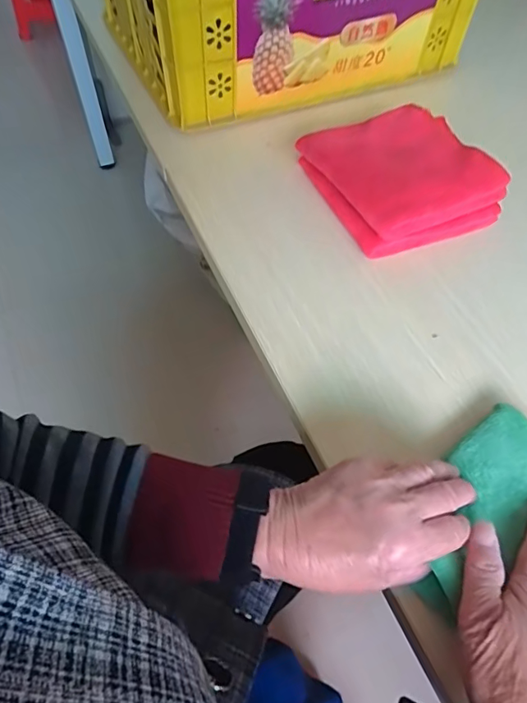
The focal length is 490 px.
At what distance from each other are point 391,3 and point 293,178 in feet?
0.951

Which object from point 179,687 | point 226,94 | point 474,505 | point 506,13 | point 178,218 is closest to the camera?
point 179,687

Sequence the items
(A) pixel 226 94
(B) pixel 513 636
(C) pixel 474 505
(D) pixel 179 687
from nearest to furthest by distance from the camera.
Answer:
(D) pixel 179 687 < (B) pixel 513 636 < (C) pixel 474 505 < (A) pixel 226 94

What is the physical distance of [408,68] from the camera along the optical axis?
76.8 centimetres

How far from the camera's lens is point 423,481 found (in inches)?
12.50

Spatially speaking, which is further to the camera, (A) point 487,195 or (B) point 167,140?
(B) point 167,140

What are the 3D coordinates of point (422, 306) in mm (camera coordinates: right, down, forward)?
(159, -45, 493)

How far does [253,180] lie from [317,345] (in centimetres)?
29.1

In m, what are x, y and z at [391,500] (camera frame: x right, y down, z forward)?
(0.077, 0.089, 0.296)

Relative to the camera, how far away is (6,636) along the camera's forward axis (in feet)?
0.481

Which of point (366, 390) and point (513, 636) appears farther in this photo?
point (366, 390)

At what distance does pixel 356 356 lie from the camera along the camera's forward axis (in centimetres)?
45.2

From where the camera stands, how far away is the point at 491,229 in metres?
0.555

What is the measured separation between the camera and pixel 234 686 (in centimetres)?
30.5

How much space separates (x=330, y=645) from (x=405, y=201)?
3.003 feet

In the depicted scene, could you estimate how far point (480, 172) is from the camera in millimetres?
531

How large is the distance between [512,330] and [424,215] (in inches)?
5.66

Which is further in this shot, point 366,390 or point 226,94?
point 226,94

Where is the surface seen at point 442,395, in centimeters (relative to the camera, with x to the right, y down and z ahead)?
(15.8, 3.9, 43.4)

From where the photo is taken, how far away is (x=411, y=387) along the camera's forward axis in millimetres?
436

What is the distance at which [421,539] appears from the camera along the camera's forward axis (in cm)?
28.8

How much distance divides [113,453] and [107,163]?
2140 millimetres

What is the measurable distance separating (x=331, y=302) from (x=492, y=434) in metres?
0.206
